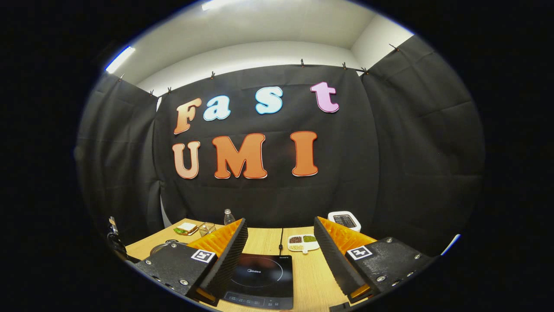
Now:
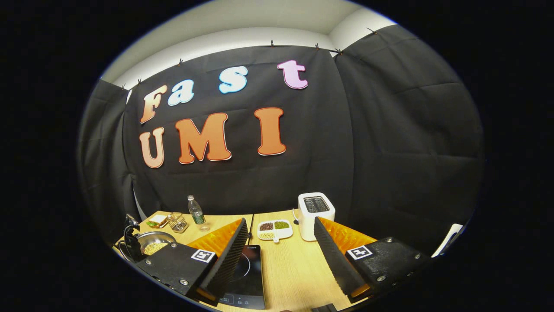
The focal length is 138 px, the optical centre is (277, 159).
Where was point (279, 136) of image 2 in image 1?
[312, 159]
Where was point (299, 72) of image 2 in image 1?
[331, 94]
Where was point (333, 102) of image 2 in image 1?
[361, 125]
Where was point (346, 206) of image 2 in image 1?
[367, 223]
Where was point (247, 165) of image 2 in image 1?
[281, 184]
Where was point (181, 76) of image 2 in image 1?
[215, 91]
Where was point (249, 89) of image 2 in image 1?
[285, 111]
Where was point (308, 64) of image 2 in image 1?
[338, 86]
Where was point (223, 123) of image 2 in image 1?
[261, 144]
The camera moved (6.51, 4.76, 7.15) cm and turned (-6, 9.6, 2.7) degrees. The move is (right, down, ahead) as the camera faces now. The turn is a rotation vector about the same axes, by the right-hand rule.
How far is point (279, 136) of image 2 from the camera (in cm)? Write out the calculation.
Match in image 1: (312, 159)
Lens distortion: small
With the camera's turn undone = (312, 159) rotated by (6, -9.6, -2.7) degrees = (288, 144)
Shift in x = 288 - 279 = 9 px, too small to triangulate
Estimated depth ~ 79.2 cm
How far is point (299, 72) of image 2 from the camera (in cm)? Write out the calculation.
Match in image 1: (331, 94)
Lens distortion: too large to triangulate
Estimated depth ~ 76.9 cm
